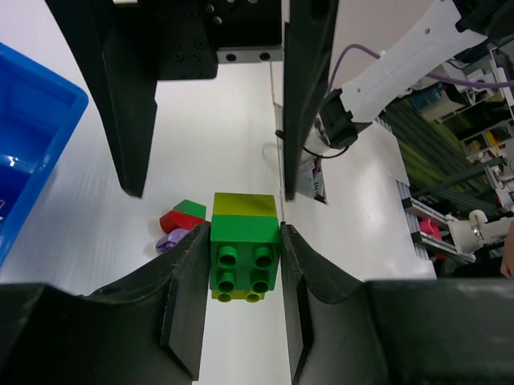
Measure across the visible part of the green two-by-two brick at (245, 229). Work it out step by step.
True span ≈ 4.9 cm
Opposite edges: (245, 194), (245, 290)
Apparent span = 290 − 194 = 96 px
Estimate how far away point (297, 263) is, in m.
0.095
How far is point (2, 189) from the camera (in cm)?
26.7
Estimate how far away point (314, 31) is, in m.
0.126
